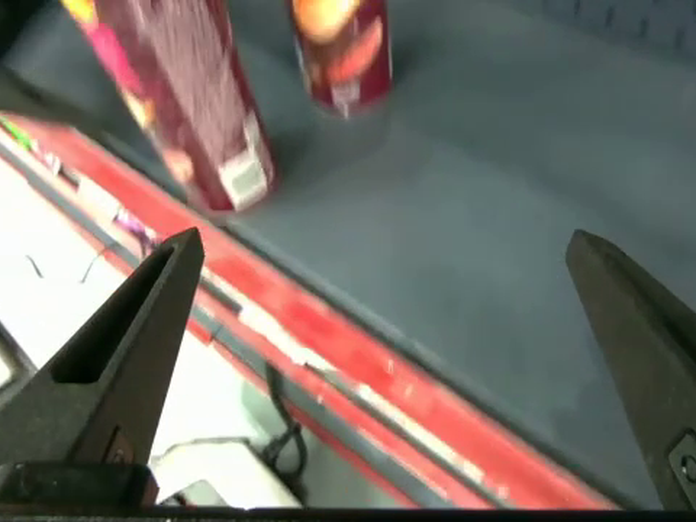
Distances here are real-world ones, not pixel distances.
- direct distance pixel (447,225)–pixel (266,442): 38.8 in.
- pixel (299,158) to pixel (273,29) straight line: 5.9 in.
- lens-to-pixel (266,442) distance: 44.1 in.
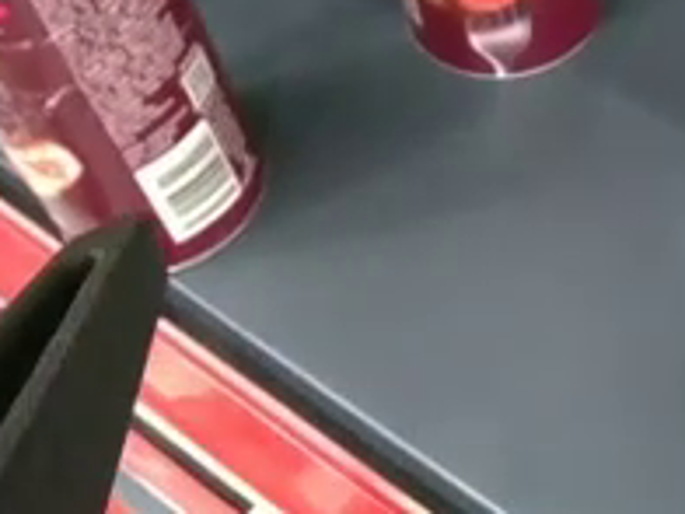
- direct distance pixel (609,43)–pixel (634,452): 5.6 in.
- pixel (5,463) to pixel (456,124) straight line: 10.9 in.
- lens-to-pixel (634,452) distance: 10.9 in.
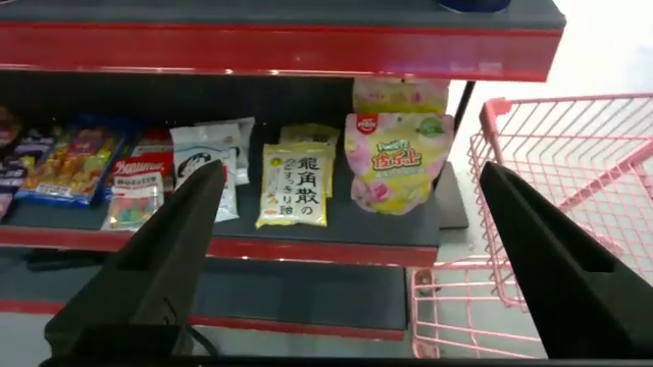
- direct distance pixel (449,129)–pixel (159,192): 21.2 in.
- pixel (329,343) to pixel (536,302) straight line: 39.4 in.
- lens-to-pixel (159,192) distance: 25.1 in.
